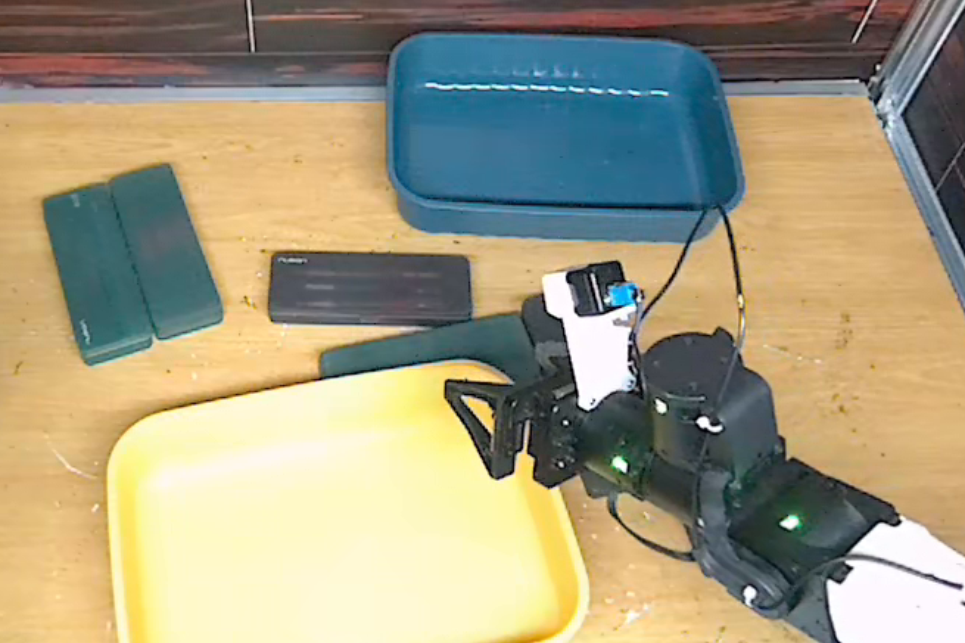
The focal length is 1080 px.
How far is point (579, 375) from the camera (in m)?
0.71
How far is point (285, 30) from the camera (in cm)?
118.4
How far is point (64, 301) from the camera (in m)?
1.04
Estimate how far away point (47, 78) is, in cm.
125.2
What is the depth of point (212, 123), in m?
1.20
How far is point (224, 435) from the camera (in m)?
0.90
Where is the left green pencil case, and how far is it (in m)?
(100, 280), 1.044 m
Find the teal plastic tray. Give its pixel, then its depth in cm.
(582, 140), 121.2 cm
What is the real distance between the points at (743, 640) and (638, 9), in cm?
65.5
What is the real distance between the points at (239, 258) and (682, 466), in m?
0.55
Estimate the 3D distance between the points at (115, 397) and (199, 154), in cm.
30.0
